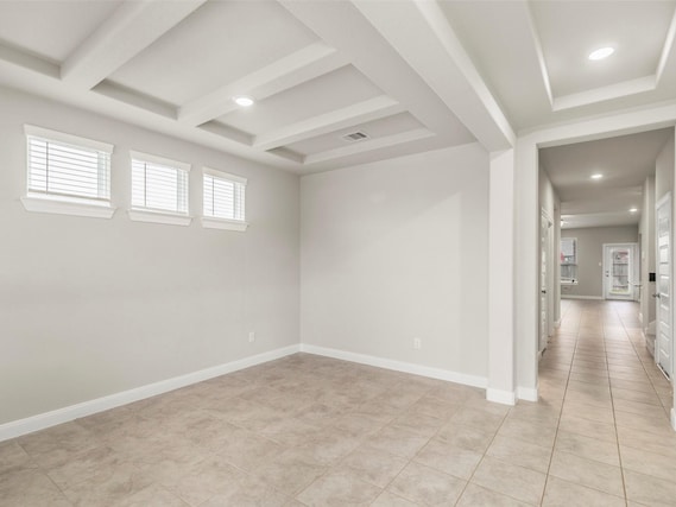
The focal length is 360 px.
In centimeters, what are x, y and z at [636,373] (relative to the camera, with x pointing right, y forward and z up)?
(365, 450, -147)

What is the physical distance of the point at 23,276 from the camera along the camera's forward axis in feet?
9.22

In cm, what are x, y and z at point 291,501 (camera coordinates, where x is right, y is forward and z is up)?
(-27, 206, -141)

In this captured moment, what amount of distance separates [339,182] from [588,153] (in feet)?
10.8

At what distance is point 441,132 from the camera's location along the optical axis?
3714 millimetres

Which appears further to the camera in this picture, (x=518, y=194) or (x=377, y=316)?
(x=377, y=316)

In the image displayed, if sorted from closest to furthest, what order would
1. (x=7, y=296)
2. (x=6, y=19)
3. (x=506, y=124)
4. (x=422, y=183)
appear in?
1. (x=6, y=19)
2. (x=7, y=296)
3. (x=506, y=124)
4. (x=422, y=183)

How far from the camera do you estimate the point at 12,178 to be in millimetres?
2773

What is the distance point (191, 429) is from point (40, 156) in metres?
2.56

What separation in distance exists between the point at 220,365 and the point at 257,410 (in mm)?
1208

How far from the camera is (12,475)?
2274 millimetres

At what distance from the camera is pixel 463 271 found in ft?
13.4

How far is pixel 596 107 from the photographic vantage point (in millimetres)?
3121

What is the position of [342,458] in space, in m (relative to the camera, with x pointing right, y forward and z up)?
(0.03, 2.51, -1.42)

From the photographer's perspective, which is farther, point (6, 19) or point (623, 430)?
point (623, 430)

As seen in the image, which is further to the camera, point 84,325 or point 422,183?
point 422,183

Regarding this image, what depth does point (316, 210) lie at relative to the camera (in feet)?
17.6

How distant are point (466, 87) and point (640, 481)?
8.80ft

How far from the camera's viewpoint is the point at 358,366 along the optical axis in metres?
4.72

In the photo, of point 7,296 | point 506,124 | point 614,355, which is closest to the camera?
point 7,296

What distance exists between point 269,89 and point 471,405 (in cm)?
332

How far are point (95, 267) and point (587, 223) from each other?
575 inches

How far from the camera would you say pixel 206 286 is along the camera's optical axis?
4168 millimetres
